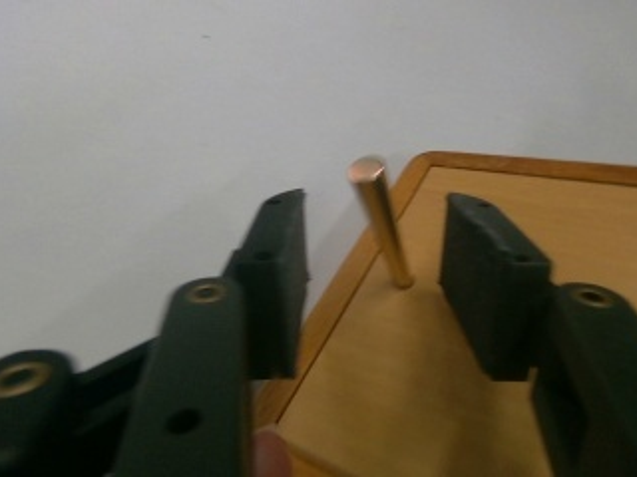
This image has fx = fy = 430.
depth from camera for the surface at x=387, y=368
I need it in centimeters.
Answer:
10.1 centimeters from the camera.
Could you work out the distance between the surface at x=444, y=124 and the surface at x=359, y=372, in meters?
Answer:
Around 0.130 meters.
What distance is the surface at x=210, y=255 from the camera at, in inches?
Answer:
The depth is 5.4 inches.
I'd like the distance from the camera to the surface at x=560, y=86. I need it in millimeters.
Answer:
I'd say 227 millimeters.
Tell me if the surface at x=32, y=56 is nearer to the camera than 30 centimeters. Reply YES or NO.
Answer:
YES
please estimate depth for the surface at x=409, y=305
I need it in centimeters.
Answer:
Estimated at 11.3 centimeters.
